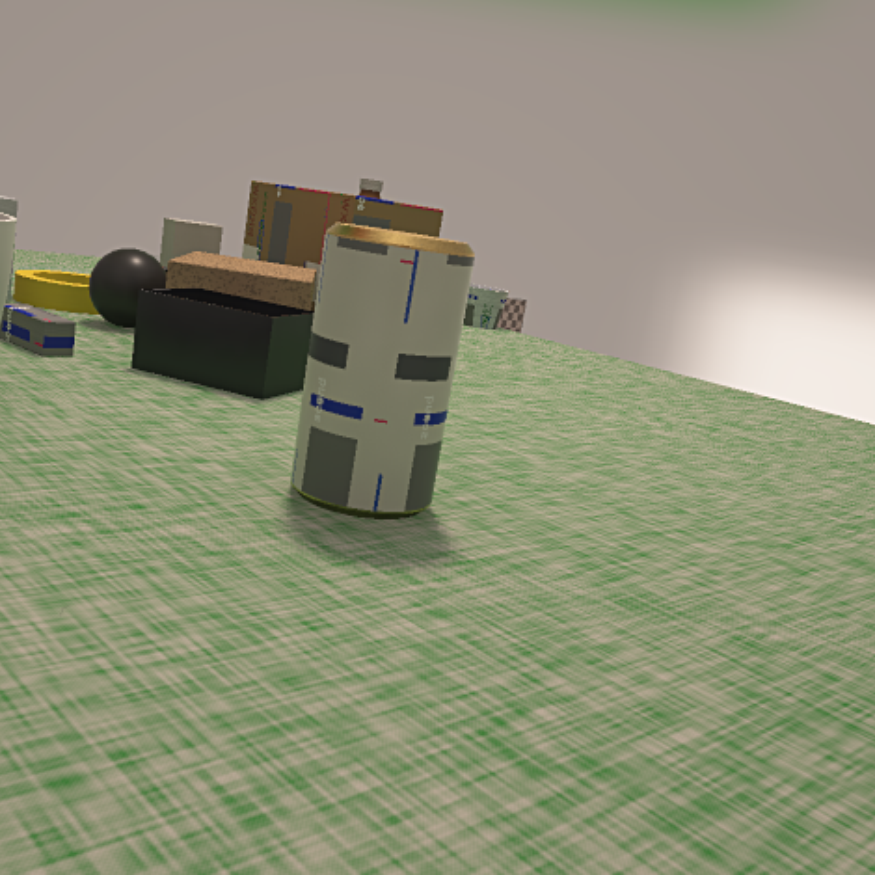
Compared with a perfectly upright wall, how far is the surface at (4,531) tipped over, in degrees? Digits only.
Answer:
90
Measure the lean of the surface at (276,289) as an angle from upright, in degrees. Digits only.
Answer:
0
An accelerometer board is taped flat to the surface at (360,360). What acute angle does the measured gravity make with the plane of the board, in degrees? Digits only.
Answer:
0
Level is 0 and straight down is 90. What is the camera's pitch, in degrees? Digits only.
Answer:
12
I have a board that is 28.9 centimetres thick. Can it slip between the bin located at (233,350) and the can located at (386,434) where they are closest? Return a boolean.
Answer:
False
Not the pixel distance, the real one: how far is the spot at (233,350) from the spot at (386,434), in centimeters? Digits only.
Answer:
24.7
